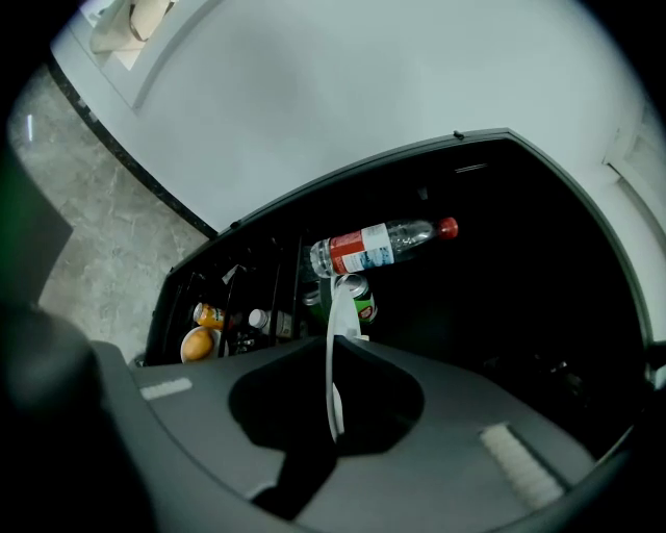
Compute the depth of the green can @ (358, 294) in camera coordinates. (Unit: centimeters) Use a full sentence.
From the viewpoint of this photo, the green can @ (358, 294) is 26.8 cm away.
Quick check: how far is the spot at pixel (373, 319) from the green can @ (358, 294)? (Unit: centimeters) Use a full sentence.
A string stretched from the spot at pixel (373, 319) to the green can @ (358, 294) would measure 8.7 cm.
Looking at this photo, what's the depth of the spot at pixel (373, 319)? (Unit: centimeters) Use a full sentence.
The distance between the lens and the spot at pixel (373, 319) is 31.4 cm.
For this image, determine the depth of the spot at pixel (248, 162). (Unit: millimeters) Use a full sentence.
The camera is separated from the spot at pixel (248, 162) by 415 mm.
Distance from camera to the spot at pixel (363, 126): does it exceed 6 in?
yes
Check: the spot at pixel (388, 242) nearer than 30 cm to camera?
yes
